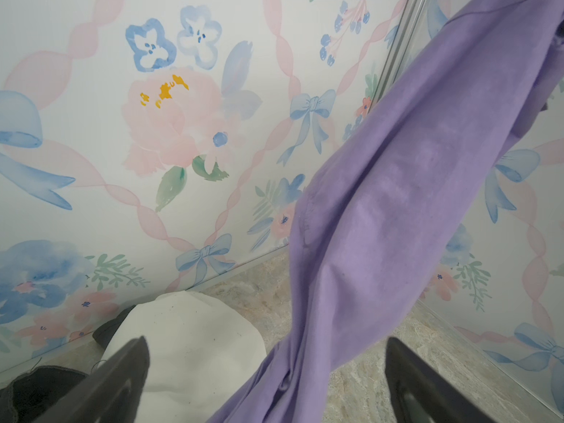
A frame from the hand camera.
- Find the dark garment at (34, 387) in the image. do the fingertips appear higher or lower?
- higher
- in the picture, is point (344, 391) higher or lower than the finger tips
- lower
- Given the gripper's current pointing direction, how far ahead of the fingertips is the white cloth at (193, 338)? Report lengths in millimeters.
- 233 millimetres
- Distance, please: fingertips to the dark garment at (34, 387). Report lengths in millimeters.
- 330 millimetres
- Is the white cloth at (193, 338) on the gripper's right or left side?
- left
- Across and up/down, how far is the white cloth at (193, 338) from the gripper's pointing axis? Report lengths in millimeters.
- 124 millimetres left, 298 millimetres down
